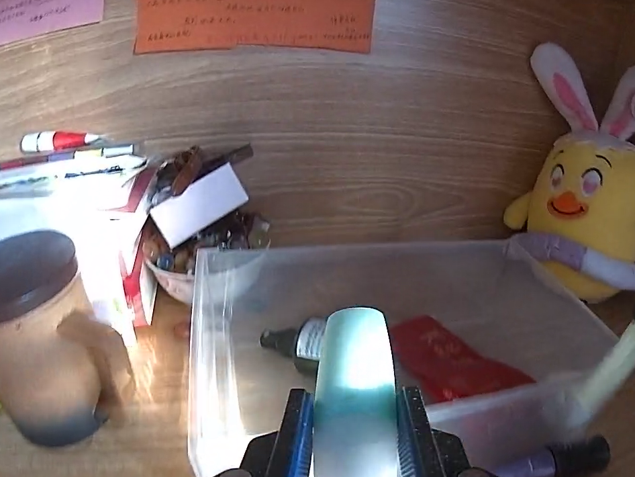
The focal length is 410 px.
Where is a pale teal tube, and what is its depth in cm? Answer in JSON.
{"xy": [355, 381], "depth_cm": 11.7}
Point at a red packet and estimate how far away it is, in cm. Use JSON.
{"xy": [454, 364], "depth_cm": 29.3}
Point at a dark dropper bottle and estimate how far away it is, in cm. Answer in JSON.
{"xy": [300, 339], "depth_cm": 26.0}
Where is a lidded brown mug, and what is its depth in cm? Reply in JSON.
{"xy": [35, 334], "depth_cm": 15.9}
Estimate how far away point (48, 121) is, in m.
0.266
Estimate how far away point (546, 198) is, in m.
0.389
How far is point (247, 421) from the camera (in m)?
0.245
